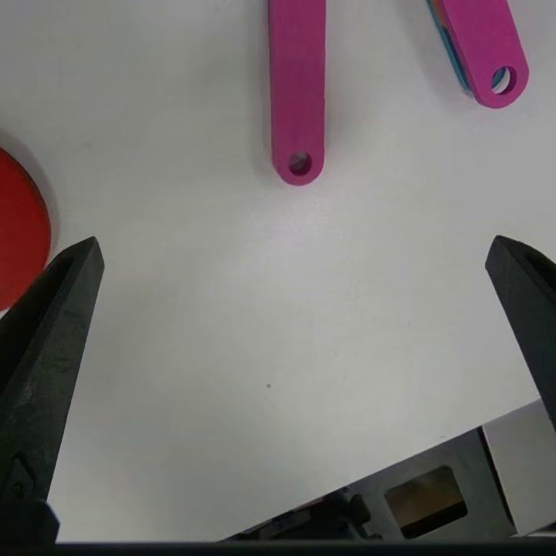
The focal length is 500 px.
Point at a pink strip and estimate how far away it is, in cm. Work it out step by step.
Location: (289, 124)
Endpoints: (270, 92), (323, 92)
Size in the image = 323 - 270 = 53 px
Actual size: about 1.8 cm
Distance = focal length * actual size / size in the image = 500 * 1.8 / 53 = 17.0 cm
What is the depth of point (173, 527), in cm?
26.1
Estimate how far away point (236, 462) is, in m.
0.247
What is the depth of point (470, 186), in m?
0.201
